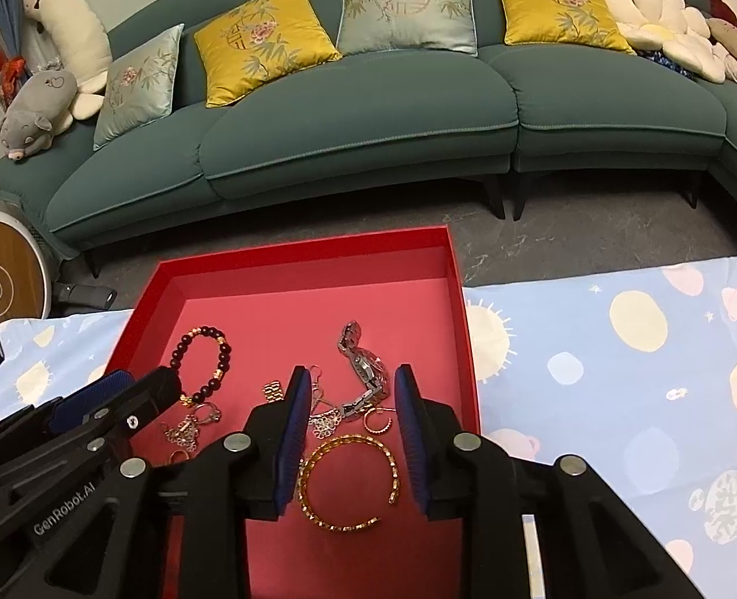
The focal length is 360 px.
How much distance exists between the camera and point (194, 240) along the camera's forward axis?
1088 mm

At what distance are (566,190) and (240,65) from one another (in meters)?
1.032

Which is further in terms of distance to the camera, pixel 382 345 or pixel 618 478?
pixel 382 345

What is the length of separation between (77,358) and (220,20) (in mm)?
1142

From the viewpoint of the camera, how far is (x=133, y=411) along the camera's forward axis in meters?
0.112

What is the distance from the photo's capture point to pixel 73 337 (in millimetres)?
296

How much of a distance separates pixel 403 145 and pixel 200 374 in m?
0.581

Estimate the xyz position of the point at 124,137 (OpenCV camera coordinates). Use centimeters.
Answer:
(-80.8, -53.2, 88.5)

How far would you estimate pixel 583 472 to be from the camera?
65 millimetres

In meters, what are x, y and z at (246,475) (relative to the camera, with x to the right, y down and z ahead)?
(-0.027, 0.040, 0.069)

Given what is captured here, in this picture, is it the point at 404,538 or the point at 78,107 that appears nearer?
the point at 404,538

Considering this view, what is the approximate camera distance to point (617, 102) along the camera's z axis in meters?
0.541

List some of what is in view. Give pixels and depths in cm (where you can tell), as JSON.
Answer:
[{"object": "light blue patterned cloth", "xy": [640, 369], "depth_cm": 18.1}, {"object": "tray", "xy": [305, 253], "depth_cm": 25.3}, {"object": "silver watch", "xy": [365, 369], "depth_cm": 20.9}, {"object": "gold bangle", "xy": [347, 482]}]

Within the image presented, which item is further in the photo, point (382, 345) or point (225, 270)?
point (225, 270)

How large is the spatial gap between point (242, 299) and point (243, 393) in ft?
0.300

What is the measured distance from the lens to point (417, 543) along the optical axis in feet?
0.492

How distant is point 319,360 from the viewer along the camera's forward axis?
0.781 feet

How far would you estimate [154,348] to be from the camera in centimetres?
25.2
